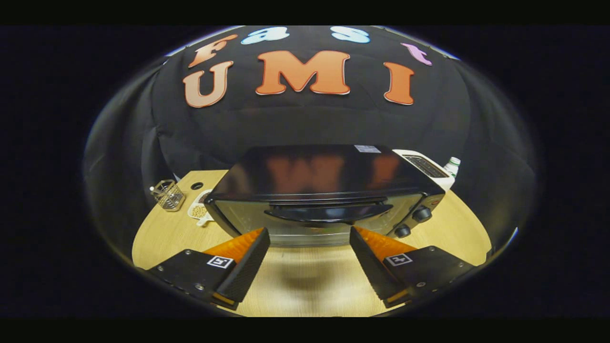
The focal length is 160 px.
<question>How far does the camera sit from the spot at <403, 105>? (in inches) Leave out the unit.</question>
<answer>21.1</answer>
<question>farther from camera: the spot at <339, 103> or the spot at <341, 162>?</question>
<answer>spot at <339, 103></answer>
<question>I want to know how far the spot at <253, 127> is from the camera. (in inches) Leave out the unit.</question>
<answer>24.8</answer>
